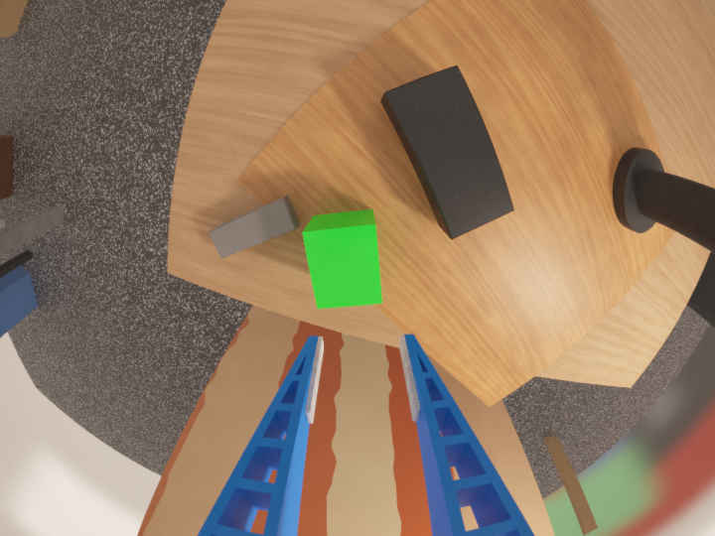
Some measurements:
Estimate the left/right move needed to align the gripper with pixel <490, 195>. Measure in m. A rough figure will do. 0.08 m to the right
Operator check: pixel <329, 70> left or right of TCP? left
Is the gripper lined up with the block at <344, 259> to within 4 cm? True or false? true
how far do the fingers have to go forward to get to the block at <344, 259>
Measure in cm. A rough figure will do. 6 cm
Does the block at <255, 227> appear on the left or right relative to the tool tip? left
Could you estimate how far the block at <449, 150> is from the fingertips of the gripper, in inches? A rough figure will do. 5 in
